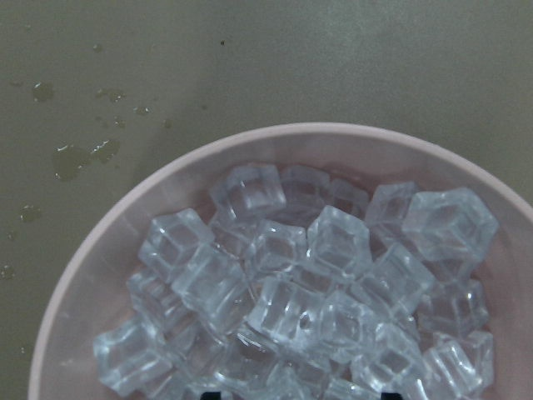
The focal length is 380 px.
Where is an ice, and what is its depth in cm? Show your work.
Position in the image: (176, 233)
Edge pixels: (146, 265), (197, 215)
Size in the image = √((197 − 146)² + (265 − 215)²) = 71 px
Real size ≈ 3.0 cm
Depth = focal length × real size ÷ size in the image = 380 × 3.0 ÷ 71 = 16.1 cm
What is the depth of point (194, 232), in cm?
16.8
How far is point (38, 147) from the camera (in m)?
0.232
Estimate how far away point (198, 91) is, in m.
0.228
